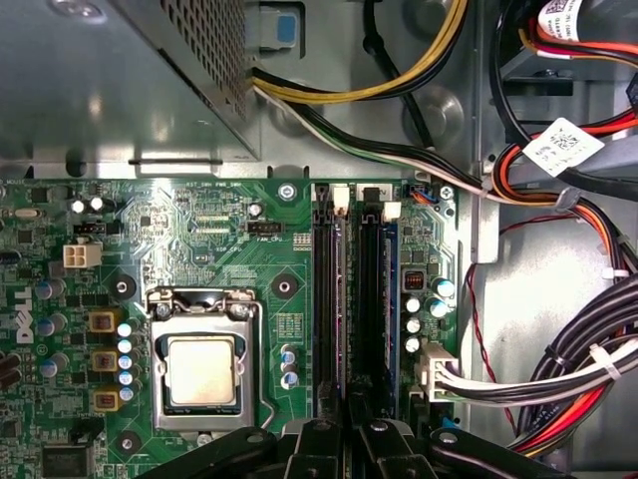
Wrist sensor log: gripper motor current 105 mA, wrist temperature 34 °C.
Estimate how far from the lens the surface at <522, 180> is. Tell me briefly. It's 15.0 centimetres away.
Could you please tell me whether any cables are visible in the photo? Yes, several cables are visible.
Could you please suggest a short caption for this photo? Gripper working inside an open computer
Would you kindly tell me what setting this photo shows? The inside of a metal computer case
Find the depth of the surface at <162, 372>. Tell me briefly. Its depth is about 17.9 centimetres.
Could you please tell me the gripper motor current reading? 105 mA
In this picture, how far from the camera is the surface at <612, 34>? Tell me briefly. The surface at <612, 34> sits about 13.8 centimetres away.
Which is closer to where the photo was taken from, the green motherboard at pixel <200, 230> or the surface at <568, 33>? Tell me briefly. Closer: the surface at <568, 33>
